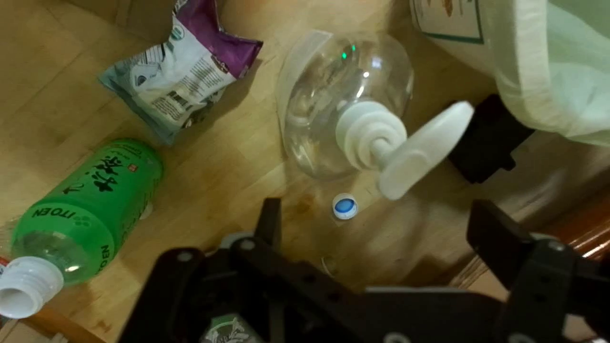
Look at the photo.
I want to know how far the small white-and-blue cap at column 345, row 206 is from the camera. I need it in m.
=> Approximately 0.437 m.
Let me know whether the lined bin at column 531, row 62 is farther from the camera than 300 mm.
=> No.
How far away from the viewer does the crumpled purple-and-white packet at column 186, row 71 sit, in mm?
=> Approximately 292 mm.
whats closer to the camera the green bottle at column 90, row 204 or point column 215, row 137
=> The green bottle at column 90, row 204.
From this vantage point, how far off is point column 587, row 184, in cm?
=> Approximately 46.7 cm.
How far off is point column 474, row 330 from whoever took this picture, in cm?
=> Approximately 8.2 cm.
